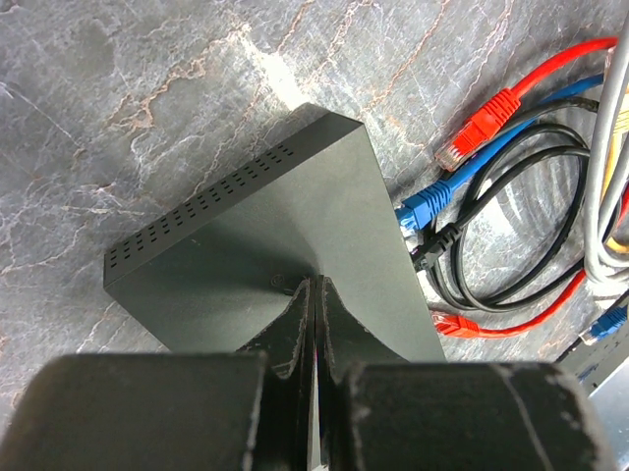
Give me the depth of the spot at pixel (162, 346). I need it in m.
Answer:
Approximately 0.164 meters.
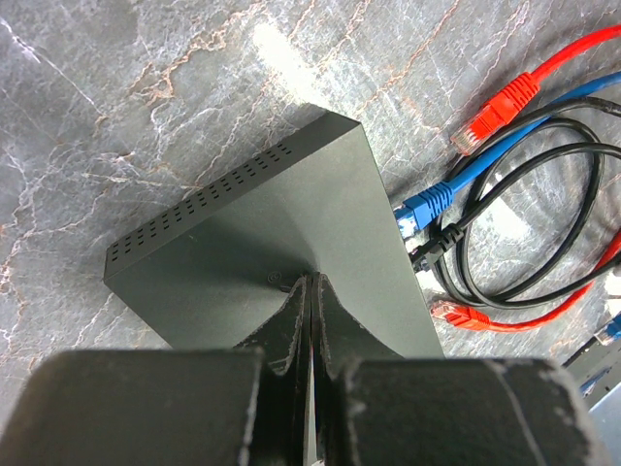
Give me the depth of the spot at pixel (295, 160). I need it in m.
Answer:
Approximately 0.130 meters.
